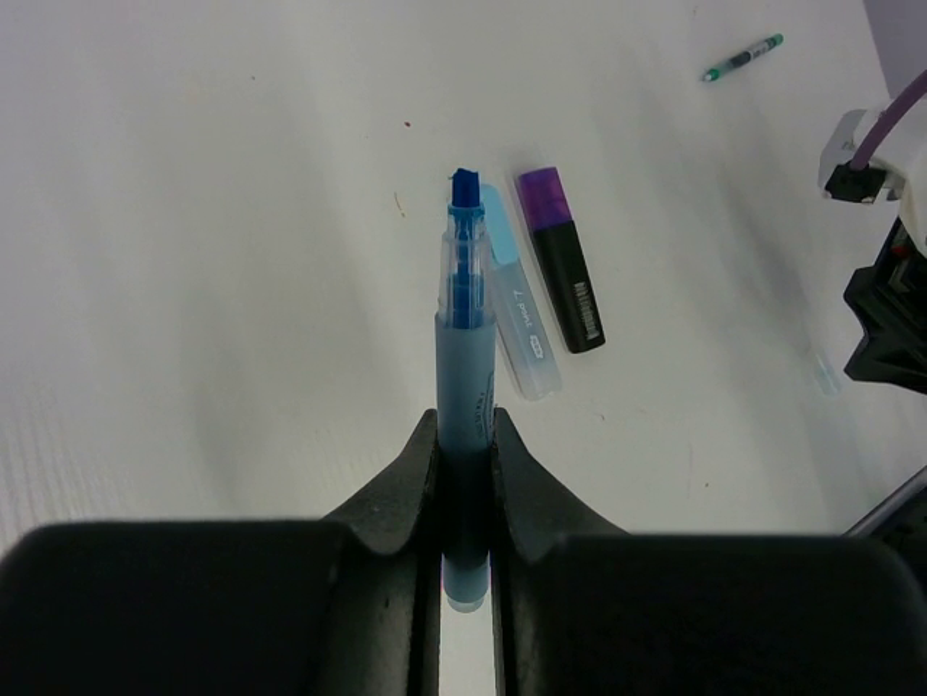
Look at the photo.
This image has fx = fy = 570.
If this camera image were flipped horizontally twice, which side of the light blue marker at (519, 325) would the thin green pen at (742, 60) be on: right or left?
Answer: Right
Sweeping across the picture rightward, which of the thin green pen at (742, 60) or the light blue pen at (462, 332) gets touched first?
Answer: The light blue pen
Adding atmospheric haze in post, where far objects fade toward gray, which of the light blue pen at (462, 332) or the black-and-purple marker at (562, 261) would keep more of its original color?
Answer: The light blue pen
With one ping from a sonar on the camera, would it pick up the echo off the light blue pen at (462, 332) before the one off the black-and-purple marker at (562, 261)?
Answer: Yes
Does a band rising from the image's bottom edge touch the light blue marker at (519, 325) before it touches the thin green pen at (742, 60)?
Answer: Yes
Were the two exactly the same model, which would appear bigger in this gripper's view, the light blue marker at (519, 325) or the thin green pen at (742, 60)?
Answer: The light blue marker
